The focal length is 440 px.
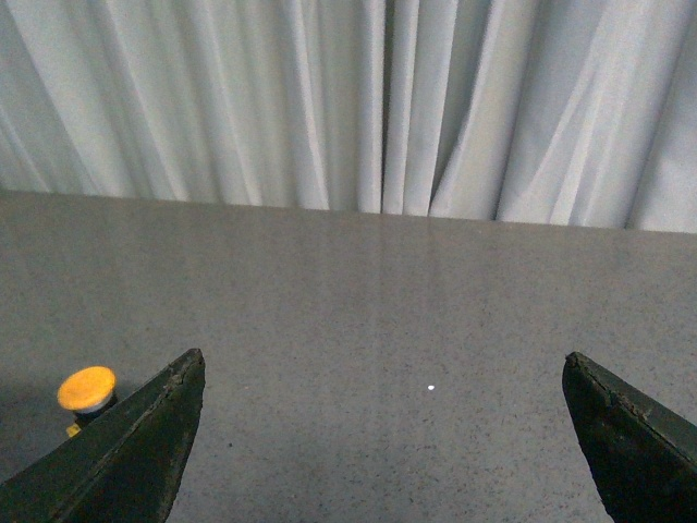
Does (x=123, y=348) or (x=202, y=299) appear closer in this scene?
(x=123, y=348)

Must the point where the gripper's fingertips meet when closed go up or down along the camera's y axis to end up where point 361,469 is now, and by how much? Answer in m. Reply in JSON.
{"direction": "down", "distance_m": 0.133}

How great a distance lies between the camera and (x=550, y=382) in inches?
15.43

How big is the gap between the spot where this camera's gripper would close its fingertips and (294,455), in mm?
278

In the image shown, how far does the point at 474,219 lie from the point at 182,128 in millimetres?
496

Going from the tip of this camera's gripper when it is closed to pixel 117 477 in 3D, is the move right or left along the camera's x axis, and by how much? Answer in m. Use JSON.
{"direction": "left", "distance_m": 0.044}

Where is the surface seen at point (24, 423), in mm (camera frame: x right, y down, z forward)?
(-286, 138, 378)

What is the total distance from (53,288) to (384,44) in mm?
525

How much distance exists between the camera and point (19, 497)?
0.191 feet

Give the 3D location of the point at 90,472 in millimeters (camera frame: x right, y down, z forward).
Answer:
(-38, 30, 62)

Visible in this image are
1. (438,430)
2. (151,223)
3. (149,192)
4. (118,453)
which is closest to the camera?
(118,453)

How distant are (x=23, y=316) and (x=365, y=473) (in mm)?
440

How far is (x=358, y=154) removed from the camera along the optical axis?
65.2 centimetres

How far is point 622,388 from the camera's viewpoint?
0.273ft

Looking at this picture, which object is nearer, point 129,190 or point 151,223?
point 151,223

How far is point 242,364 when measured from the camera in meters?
0.432

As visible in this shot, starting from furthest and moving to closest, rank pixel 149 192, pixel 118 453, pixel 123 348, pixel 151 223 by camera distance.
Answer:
pixel 149 192 > pixel 151 223 > pixel 123 348 > pixel 118 453

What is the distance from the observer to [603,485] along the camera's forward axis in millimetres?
85

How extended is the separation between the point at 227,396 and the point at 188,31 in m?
0.512

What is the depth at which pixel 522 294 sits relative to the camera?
50.7cm

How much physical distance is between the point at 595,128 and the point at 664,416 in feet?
1.901

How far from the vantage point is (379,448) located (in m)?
0.345

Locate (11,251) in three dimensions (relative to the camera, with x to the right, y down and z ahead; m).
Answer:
(-0.496, -0.023, 0.631)

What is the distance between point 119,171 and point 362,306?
557 mm

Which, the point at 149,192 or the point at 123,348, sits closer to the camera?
the point at 123,348

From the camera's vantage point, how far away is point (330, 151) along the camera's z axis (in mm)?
674

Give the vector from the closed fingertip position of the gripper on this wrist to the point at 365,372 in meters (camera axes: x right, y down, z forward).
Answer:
(0.008, 0.079, 0.315)
